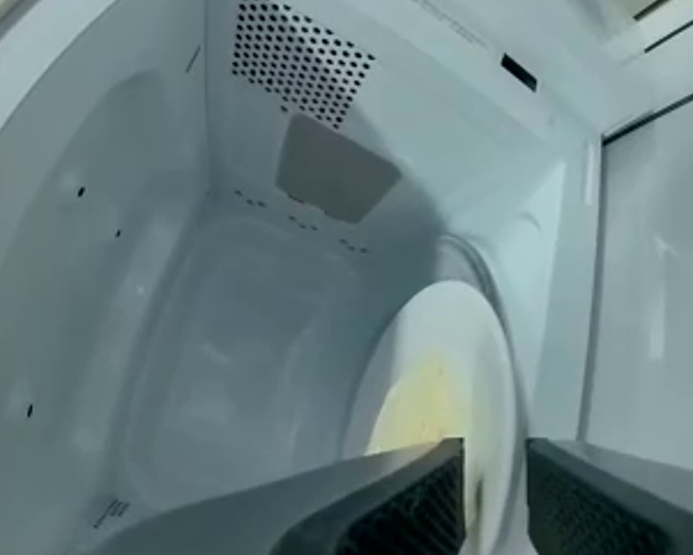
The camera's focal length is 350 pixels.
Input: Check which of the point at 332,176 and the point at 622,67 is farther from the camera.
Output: point at 332,176
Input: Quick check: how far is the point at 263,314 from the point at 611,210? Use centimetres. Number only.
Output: 29.4
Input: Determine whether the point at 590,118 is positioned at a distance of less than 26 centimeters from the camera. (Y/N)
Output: Y.
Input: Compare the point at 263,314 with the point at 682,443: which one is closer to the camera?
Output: point at 682,443
